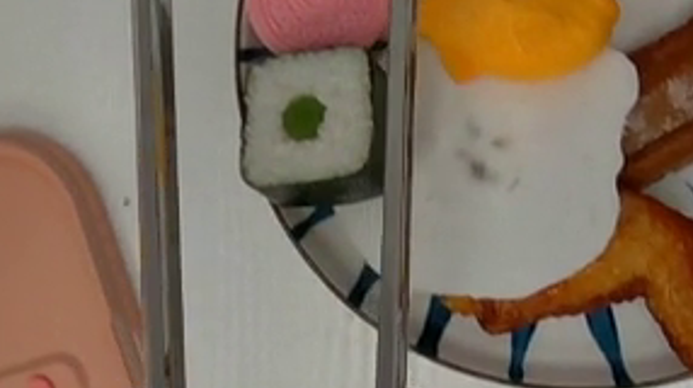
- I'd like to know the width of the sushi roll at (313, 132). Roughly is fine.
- 4 cm.
